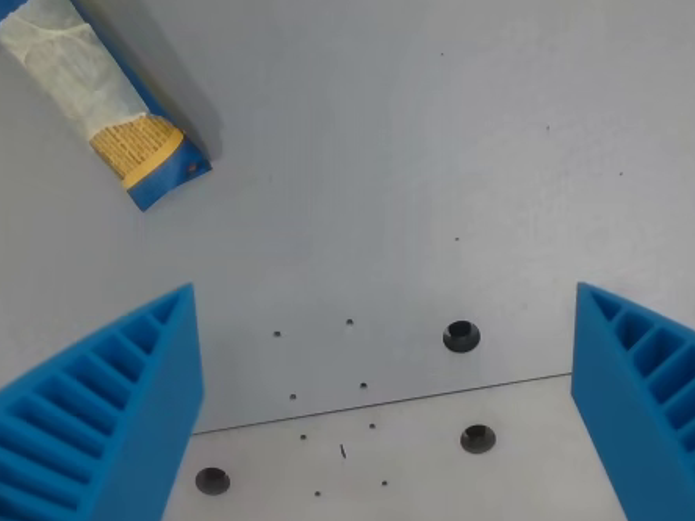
I need to know which of pixel (320,479) and pixel (337,27) is farther from the camera.
pixel (320,479)
How far is pixel (221,237) from me, looking through this camera? Measure in cm.
44.1
At what distance from the camera does the grey counter at (503,119) appear? Measure in cm.
41.6
what depth is pixel (58,72) at
Measure in cm.
38.2
How far apart are the grey counter at (503,119) and pixel (564,215) in real space, point to point? Measure in cm.
5.4
Pixel (388,82) is how far from the camera? Measure in cm.
41.1
